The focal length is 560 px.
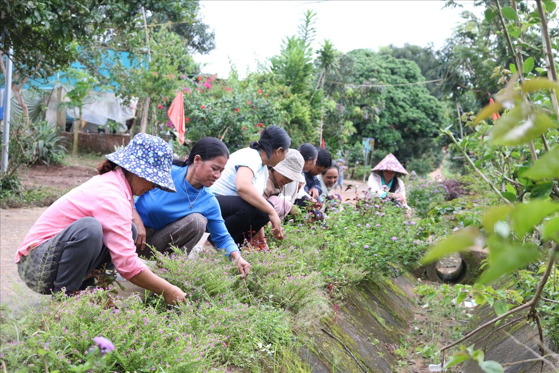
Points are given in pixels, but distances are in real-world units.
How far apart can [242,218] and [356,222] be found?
1.40 meters

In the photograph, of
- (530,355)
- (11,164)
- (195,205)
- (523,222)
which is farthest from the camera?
(11,164)

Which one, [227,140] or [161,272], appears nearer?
[161,272]

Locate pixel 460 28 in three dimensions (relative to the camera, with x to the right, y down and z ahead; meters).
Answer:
(6.53, -5.68, 20.20)

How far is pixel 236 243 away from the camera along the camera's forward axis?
4738mm

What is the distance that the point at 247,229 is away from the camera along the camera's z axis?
4.67m

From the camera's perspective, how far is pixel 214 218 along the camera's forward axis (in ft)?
12.7

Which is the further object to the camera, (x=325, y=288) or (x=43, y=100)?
(x=43, y=100)

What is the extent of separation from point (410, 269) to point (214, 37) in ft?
76.3

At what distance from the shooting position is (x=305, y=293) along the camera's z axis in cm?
331

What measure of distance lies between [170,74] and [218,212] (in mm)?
9942

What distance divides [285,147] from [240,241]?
0.89 meters

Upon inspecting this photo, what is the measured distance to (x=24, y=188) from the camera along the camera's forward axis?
10227 millimetres

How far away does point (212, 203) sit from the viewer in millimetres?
3875

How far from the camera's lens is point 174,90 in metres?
13.6

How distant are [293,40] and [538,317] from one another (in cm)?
1608

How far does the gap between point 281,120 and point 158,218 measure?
34.0 ft

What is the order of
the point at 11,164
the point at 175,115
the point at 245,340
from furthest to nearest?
1. the point at 175,115
2. the point at 11,164
3. the point at 245,340

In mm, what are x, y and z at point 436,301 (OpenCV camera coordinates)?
(1799, 1320, 6426)

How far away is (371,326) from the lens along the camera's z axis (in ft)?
14.9

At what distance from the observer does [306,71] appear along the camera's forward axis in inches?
669

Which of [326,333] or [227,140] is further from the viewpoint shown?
[227,140]

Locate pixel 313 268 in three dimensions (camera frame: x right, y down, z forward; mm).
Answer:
(250, 599, 4098)
